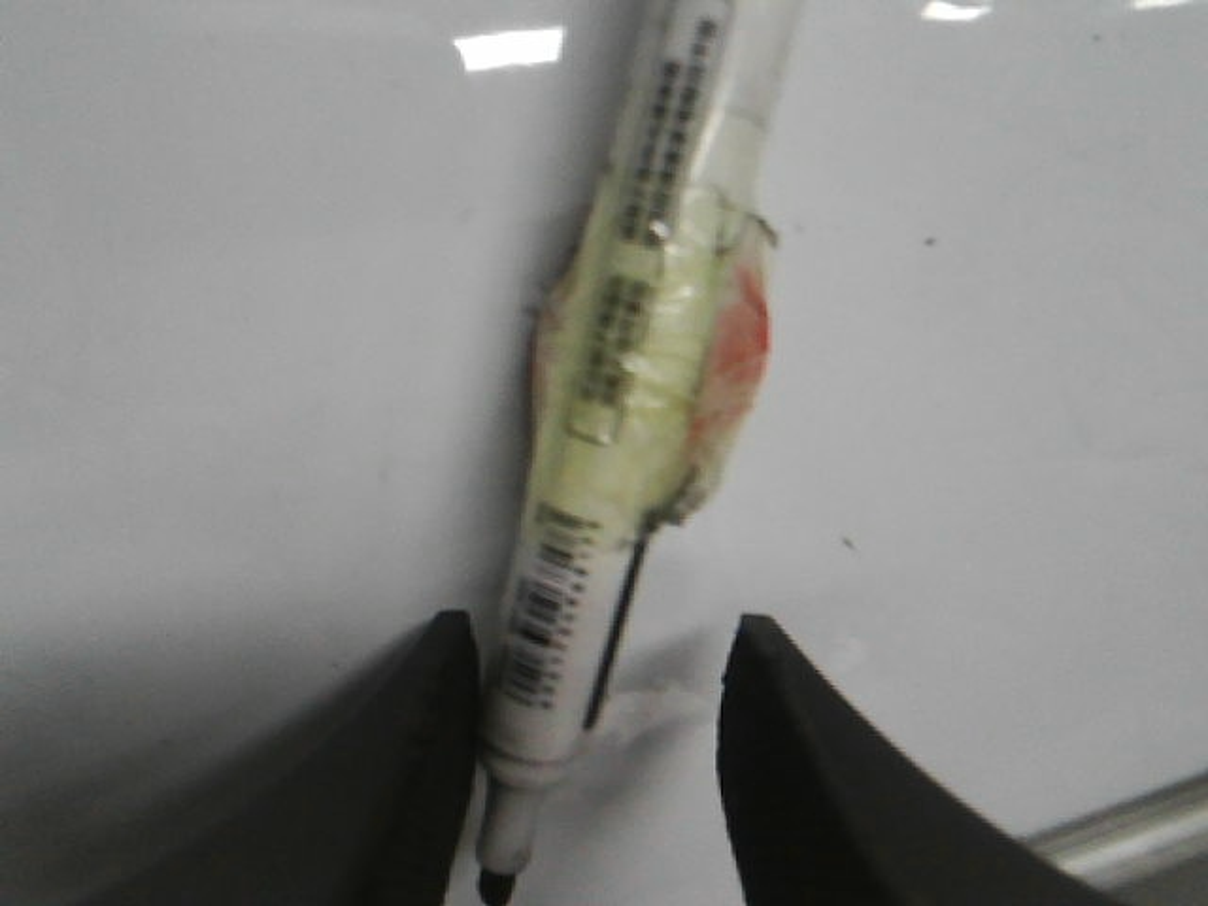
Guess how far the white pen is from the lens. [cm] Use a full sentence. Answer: Looking through the camera, the white pen is about 9.3 centimetres away.
